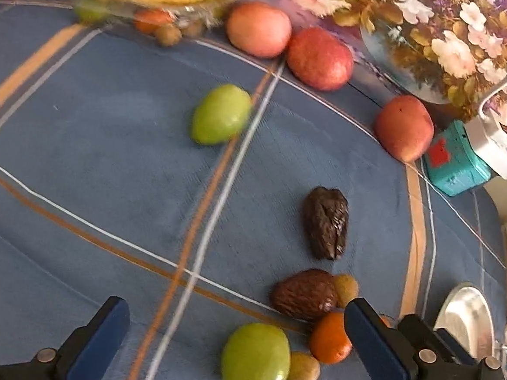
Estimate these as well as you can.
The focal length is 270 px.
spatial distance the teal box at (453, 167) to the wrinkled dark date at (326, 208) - 25 centimeters
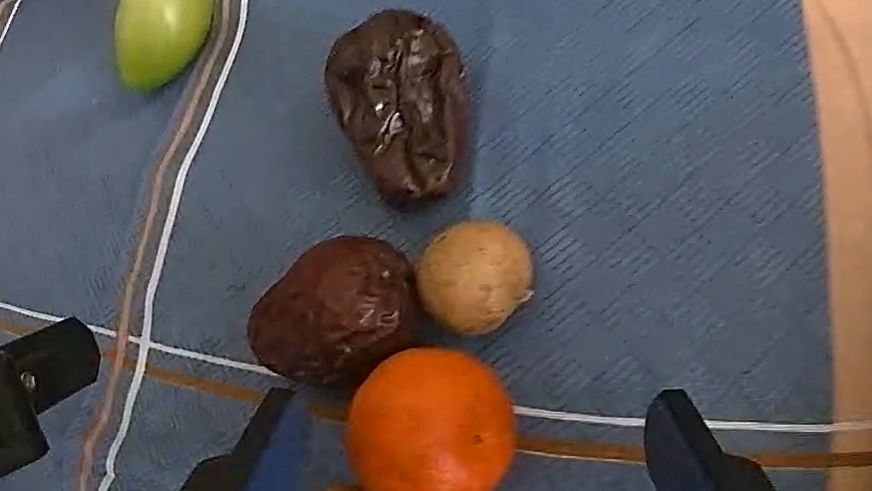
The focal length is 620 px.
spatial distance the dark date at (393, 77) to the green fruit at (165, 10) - 10 centimeters
